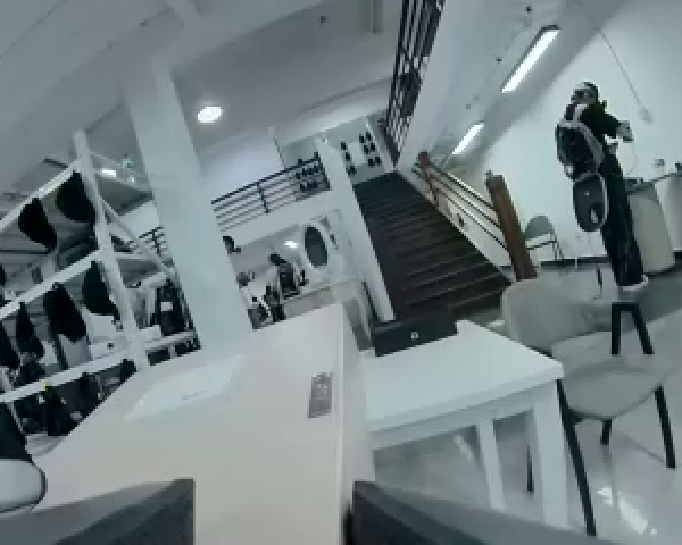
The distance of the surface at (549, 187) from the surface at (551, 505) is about 16.3 feet.
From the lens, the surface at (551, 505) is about 1.7 feet away.
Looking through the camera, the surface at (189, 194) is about 5.7 feet away.
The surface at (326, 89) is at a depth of 21.4 feet.
